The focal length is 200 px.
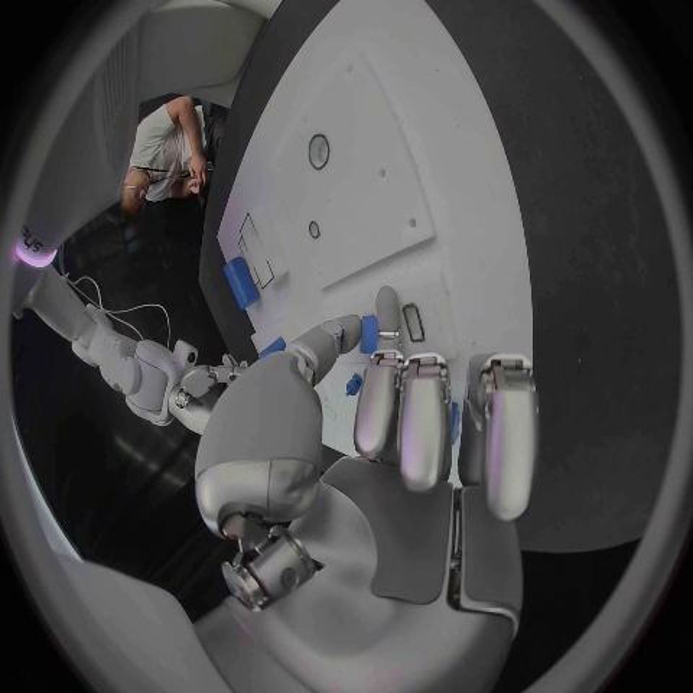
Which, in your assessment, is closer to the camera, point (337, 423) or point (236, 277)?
point (236, 277)

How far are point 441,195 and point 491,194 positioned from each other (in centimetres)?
2.9

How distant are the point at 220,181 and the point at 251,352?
0.998ft

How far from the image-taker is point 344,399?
0.828ft

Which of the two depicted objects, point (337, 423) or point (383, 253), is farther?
point (337, 423)

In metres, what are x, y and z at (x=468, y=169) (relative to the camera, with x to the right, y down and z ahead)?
(0.064, -0.077, 0.078)

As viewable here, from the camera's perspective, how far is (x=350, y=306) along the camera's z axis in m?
0.16

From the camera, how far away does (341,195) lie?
0.12 meters

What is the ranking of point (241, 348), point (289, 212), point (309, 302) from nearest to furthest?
point (289, 212)
point (309, 302)
point (241, 348)

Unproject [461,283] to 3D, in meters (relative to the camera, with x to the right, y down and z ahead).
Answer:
(0.069, -0.032, 0.109)

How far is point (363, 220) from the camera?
12.2 centimetres

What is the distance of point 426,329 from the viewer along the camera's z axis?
12.9cm

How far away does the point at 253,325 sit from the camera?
34.0 centimetres

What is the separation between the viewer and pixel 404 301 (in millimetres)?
131

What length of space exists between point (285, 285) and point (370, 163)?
6.03 inches

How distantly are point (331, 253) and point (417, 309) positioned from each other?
76 millimetres

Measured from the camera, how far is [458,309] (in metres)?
0.12

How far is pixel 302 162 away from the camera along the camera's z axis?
12.8 cm

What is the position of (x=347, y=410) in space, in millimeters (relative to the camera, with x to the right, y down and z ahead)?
(-3, 67, 261)

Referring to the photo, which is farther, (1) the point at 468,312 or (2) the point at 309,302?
(2) the point at 309,302

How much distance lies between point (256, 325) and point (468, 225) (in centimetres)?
33.6

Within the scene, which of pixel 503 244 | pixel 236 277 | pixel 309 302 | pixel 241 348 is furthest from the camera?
pixel 241 348

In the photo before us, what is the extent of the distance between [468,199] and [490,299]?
0.160ft
